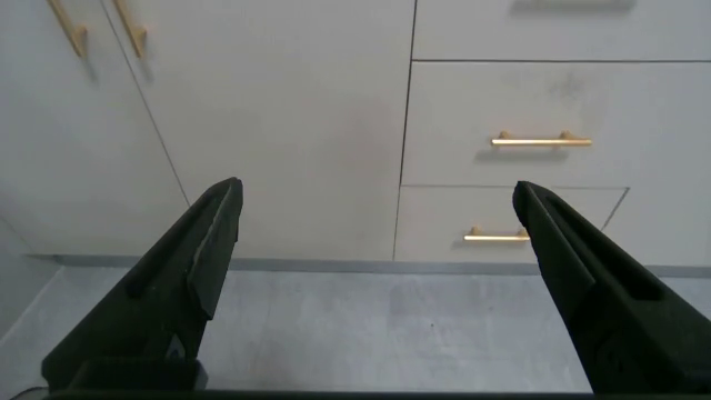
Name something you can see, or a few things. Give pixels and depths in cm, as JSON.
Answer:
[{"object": "drawers", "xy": [533, 140], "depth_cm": 52.7}]

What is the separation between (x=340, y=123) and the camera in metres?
0.540

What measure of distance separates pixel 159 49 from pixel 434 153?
1.357 feet

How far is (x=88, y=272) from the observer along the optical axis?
0.891 meters

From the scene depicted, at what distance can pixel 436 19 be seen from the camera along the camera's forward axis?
1.438 feet

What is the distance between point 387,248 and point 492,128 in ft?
1.025

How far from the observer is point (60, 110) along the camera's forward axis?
21.28 inches

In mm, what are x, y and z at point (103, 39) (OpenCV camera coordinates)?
(-324, -210, 467)

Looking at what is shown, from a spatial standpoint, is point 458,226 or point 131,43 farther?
point 458,226

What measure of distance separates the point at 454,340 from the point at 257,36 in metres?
0.655

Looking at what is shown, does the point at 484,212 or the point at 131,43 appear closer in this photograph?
the point at 131,43

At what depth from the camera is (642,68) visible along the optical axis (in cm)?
47.8

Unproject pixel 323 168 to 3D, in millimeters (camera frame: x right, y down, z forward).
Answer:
(-50, -54, 599)

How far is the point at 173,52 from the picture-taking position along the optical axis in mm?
476

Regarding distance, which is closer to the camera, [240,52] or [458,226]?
[240,52]

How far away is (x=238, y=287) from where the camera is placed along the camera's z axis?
0.848 metres

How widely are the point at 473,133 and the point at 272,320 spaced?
1.855 ft

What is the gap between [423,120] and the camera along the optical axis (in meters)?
0.532
